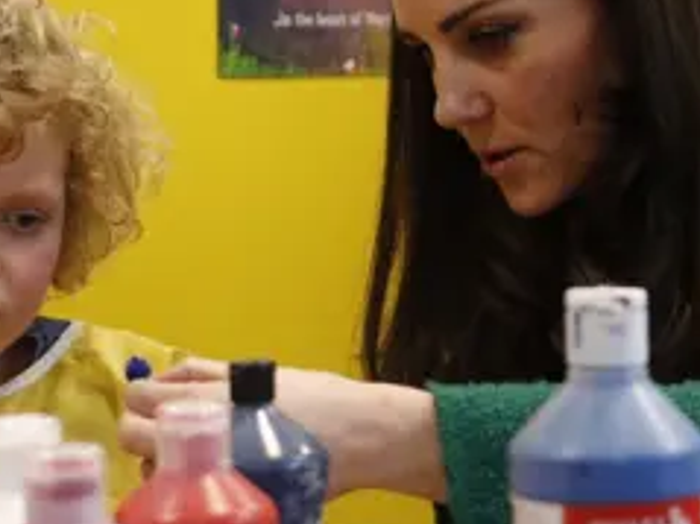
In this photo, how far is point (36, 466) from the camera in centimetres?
89

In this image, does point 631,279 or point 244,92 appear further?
point 244,92

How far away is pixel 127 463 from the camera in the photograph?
1.90 meters

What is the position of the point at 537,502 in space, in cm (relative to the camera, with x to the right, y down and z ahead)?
(8, 10, 93)

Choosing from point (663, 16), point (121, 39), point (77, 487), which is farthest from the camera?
point (121, 39)

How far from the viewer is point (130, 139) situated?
6.47 feet

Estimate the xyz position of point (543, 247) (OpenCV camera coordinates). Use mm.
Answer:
(164, -12, 1974)

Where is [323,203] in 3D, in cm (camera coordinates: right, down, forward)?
(-4, -8, 320)

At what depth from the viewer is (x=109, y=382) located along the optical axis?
198 centimetres

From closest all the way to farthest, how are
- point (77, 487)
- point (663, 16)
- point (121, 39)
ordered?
point (77, 487) → point (663, 16) → point (121, 39)

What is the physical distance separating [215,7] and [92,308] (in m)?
0.44

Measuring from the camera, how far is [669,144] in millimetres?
1785

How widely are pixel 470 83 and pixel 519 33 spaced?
0.18 ft

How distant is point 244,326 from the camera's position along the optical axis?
10.2 ft

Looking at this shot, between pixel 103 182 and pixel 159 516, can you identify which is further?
pixel 103 182

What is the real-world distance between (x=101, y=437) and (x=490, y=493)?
2.09ft

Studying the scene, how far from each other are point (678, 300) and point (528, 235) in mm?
216

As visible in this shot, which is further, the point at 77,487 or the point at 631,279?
the point at 631,279

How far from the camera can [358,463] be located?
1.37 metres

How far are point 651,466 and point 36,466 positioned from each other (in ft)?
0.80

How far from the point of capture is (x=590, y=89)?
181 centimetres

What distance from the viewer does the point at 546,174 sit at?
1829mm

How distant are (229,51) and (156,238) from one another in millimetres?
277
